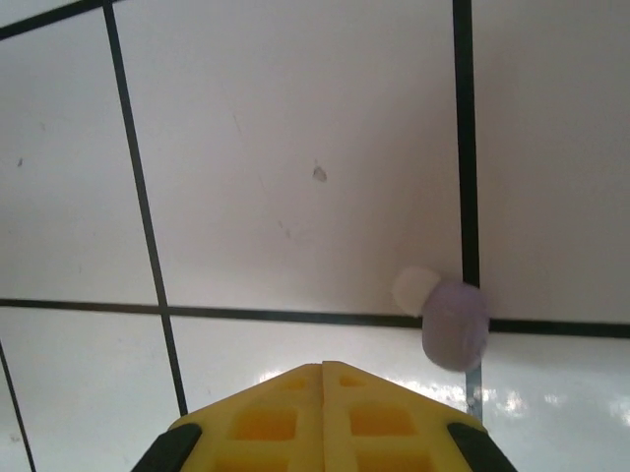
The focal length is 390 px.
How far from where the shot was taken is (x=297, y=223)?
11.0cm

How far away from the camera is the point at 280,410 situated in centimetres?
7.0

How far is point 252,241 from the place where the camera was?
11.7cm

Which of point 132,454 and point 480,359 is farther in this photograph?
point 132,454

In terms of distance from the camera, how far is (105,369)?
15.3cm

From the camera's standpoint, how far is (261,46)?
0.103m

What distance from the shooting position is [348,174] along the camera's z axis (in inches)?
4.02

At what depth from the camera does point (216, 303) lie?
126 mm

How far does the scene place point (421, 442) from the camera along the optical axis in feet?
0.189

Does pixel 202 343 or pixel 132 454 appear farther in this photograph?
pixel 132 454

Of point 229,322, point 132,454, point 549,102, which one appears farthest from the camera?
point 132,454

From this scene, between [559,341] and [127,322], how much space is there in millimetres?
138

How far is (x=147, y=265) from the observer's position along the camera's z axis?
0.437 ft

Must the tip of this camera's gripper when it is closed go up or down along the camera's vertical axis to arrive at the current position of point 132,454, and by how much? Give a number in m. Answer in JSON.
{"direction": "down", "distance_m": 0.054}

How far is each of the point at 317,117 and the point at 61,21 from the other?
93mm

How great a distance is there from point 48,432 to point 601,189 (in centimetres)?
22.8

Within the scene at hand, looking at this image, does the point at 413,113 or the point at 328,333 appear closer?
the point at 413,113

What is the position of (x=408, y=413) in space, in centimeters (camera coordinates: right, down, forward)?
(1.6, 3.0, 6.8)

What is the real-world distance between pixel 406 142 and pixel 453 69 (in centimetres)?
1.9

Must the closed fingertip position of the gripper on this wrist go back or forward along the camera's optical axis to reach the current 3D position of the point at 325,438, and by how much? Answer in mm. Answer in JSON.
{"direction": "back", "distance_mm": 34}

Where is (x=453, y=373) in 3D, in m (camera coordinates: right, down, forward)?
(0.037, 0.036, 0.104)

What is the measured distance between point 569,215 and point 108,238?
0.140 metres

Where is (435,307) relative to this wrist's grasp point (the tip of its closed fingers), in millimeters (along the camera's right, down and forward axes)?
(29, -17, 8)

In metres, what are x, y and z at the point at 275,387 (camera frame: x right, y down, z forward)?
(-0.008, 0.029, 0.076)

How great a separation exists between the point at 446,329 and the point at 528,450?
0.128 ft

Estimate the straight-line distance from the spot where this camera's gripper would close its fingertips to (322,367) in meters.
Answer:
0.010

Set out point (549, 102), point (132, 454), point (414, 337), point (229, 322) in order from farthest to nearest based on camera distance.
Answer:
point (132, 454), point (229, 322), point (414, 337), point (549, 102)
